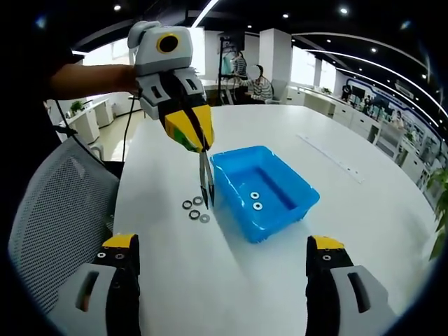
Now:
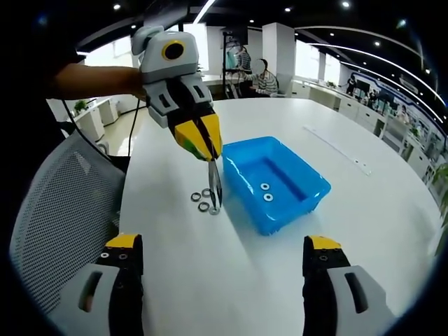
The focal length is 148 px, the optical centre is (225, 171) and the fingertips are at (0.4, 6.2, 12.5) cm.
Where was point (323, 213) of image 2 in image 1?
[312, 221]
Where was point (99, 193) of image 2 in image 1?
[93, 198]
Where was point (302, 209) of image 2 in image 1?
[291, 218]
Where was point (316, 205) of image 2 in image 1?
[305, 214]
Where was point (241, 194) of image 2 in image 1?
[231, 203]
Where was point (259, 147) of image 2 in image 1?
[250, 156]
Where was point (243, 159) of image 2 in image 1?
[234, 168]
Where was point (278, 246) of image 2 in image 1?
[267, 253]
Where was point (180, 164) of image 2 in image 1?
[173, 172]
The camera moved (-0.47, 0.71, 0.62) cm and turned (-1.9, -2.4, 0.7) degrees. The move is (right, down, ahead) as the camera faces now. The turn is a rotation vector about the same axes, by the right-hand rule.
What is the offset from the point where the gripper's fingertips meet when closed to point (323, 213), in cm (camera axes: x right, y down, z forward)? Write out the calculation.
In image 1: (312, 221)
Lens distortion: too large to triangulate
Depth by eye ~ 20.5 cm
Right of the camera ~ 16.7 cm
Down from the camera ~ 7.2 cm
From the fingertips = (right, down, depth) - fingertips = (16.7, 7.2, 20.5) - (0.4, 6.2, 12.5) = (16.3, 1.0, 8.0) cm
Between the fingers? no
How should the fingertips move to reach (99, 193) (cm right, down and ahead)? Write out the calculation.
In image 1: (93, 198)
Lens distortion: too large to triangulate
Depth by eye ~ 20.2 cm
Right of the camera ~ -23.8 cm
Down from the camera ~ 4.2 cm
From the fingertips = (right, down, depth) - fingertips = (-23.8, 4.2, 20.2) - (0.4, 6.2, 12.5) = (-24.2, -2.0, 7.7) cm
Between the fingers? no
